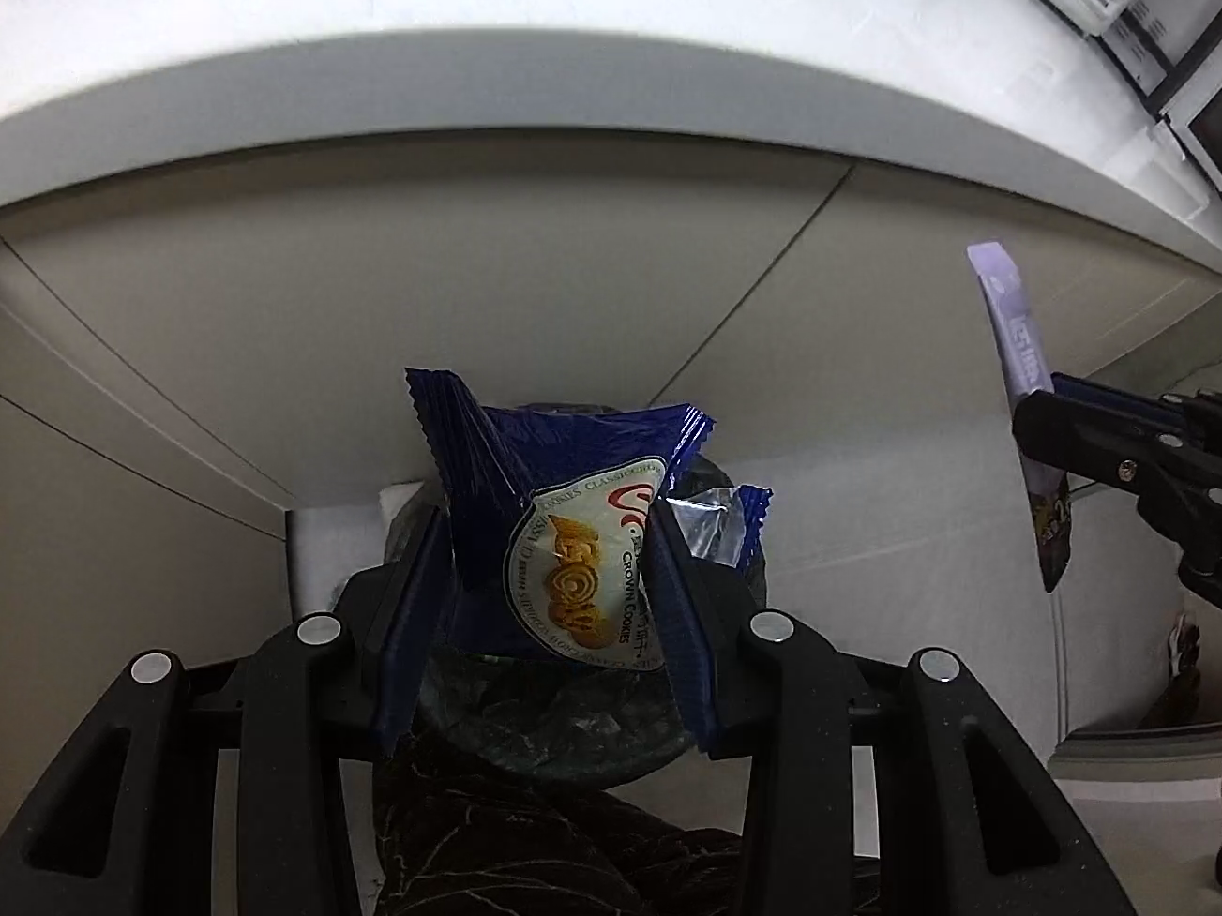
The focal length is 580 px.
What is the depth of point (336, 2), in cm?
12.4
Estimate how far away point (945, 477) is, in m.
1.031
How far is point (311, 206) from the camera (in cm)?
20.3
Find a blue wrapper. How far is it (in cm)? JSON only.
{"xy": [550, 495], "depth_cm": 11.0}
